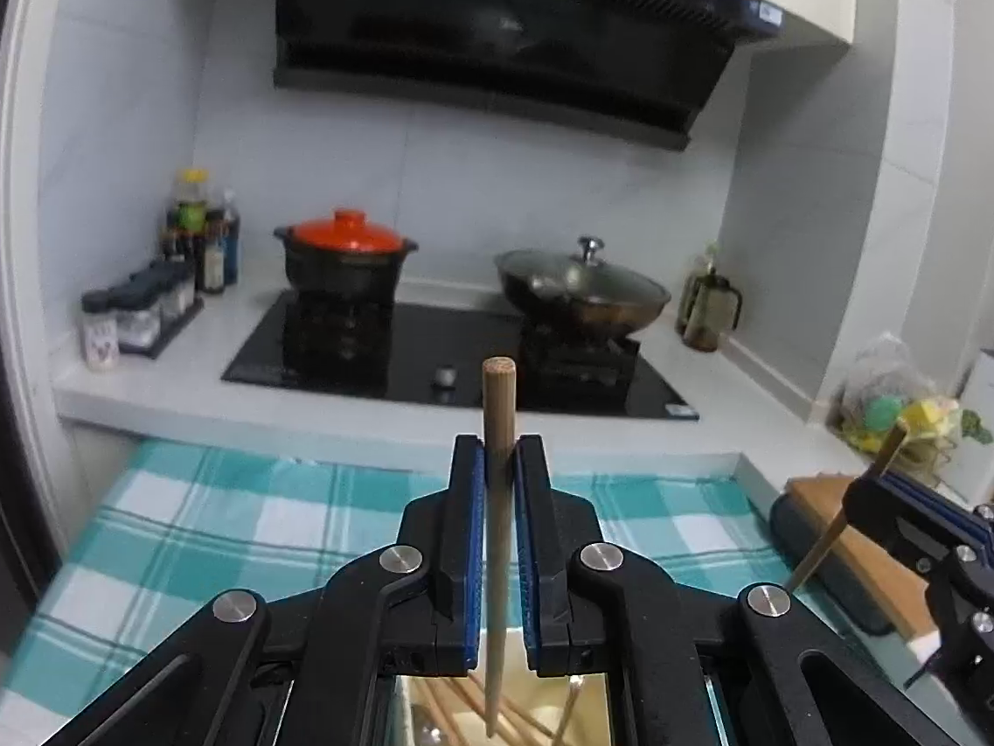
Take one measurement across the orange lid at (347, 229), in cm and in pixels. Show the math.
True span ≈ 17.1 cm
Edges: (294, 226), (397, 233)
Apparent span = √((397 - 294)² + (233 - 226)²) = 103 px
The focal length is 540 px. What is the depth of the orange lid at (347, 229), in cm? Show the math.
Depth = focal length × true span / apparent span = 540 × 17.1 / 103 = 89.7 cm
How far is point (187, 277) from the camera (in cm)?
83.9
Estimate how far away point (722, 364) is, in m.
1.092
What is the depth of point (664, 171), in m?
1.167
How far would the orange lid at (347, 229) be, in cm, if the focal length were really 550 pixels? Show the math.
Depth = focal length × true span / apparent span = 550 × 17.1 / 103 = 91.3 cm
